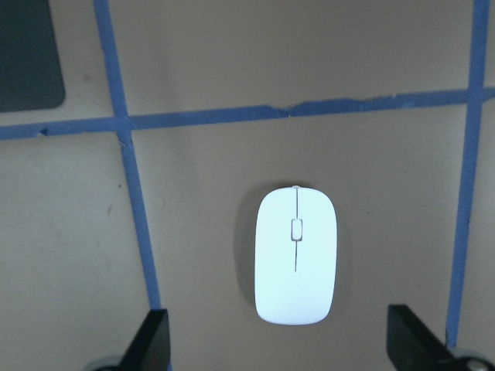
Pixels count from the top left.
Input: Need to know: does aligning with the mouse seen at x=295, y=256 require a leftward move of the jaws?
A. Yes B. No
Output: B.
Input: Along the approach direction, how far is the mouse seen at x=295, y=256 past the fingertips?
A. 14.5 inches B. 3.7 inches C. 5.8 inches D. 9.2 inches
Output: B.
